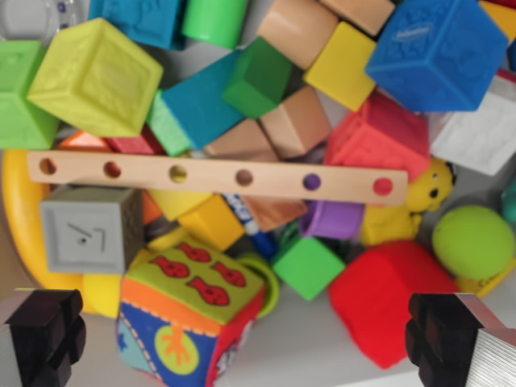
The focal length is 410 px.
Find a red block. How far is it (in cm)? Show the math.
Position in the image: (369, 296)
Edges: (351, 336), (431, 256)
Apparent span = √((431 - 351)² + (336 - 256)²) = 113 px
Actual span ≈ 9.4 cm
Depth = focal length · actual span / apparent span = 410 · 9.4 / 113 = 34.1 cm
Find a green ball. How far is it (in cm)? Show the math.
Position in the image: (472, 238)
Edges: (447, 268), (499, 216)
Apparent span = √((499 - 447)² + (268 - 216)²) = 74 px
Actual span ≈ 5.6 cm
Depth = focal length · actual span / apparent span = 410 · 5.6 / 74 = 31.0 cm
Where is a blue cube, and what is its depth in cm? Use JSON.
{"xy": [438, 56], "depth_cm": 23.6}
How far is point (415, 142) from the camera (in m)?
0.29
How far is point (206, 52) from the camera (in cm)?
32.2
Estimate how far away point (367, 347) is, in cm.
32.4
